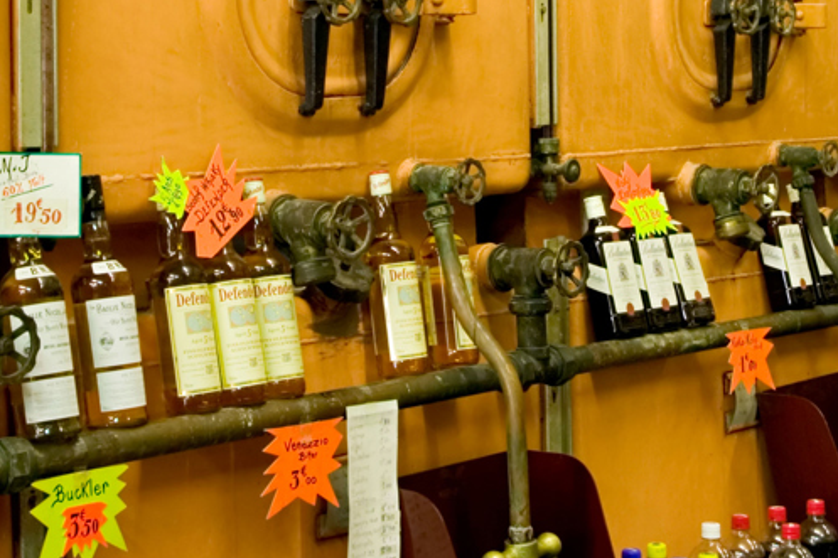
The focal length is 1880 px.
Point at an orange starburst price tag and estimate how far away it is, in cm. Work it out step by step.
Position in the image: (216, 208)
Endpoints: (206, 258), (220, 147)
Size in pixels = √((220 − 206)² + (258 − 147)²) = 112 px
Physical size ≈ 14.2 cm
Distance from the camera = focal length × physical size ÷ size in pixels = 1880 × 14.2 ÷ 112 = 238.4 cm
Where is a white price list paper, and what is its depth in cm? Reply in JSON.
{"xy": [371, 515], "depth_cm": 243.5}
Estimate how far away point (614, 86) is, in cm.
293.4
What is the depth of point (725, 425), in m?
3.132
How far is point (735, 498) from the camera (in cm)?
313.9
